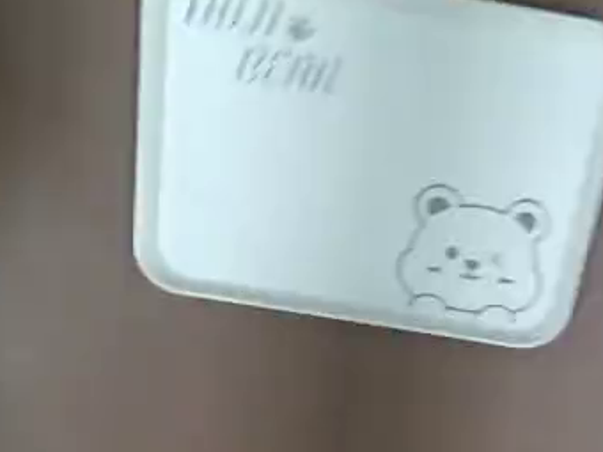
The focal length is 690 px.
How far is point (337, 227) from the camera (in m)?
0.478
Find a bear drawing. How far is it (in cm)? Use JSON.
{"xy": [467, 261], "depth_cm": 48.6}
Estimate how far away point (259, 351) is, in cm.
51.2
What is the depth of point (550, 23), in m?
0.432
